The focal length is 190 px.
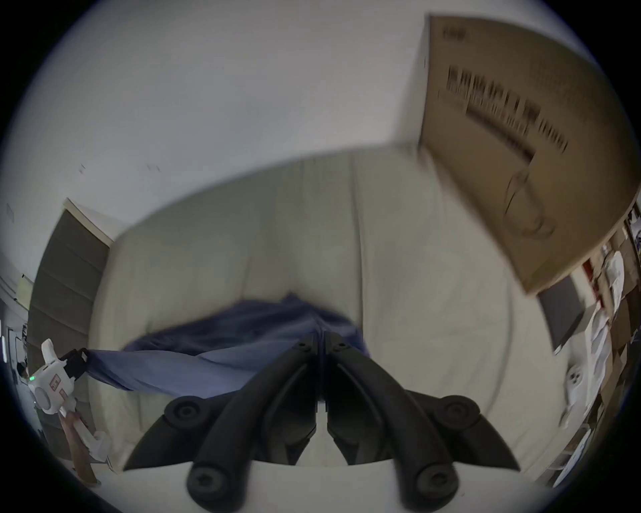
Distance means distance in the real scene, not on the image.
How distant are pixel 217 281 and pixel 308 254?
0.192 metres

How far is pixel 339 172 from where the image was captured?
460mm

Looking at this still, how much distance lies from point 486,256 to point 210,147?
767 mm

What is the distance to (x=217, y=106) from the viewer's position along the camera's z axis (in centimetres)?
35.4

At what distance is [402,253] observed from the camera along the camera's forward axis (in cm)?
32.0

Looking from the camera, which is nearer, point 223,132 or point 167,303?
point 167,303

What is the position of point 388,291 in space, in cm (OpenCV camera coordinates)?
(10.9, 5.6, 28.9)

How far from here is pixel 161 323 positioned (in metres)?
0.309

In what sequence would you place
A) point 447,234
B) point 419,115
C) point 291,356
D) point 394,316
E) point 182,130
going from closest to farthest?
point 291,356 → point 394,316 → point 447,234 → point 182,130 → point 419,115

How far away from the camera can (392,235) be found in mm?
342

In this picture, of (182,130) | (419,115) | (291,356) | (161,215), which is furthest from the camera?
(161,215)

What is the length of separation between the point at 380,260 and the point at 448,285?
0.131m

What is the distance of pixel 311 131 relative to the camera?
0.486m

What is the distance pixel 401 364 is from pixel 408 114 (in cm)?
67.5

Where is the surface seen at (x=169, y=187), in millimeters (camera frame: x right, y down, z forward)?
(-550, -252, 516)

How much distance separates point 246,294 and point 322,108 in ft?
1.695

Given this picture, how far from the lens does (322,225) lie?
37.6cm

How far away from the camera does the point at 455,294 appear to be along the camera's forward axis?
0.267 m

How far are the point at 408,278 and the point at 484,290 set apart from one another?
0.522ft

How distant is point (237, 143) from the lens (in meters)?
0.470

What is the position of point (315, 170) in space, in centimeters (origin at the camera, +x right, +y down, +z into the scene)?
(-1.3, -23.4, 47.8)

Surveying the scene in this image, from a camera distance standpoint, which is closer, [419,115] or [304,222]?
[304,222]
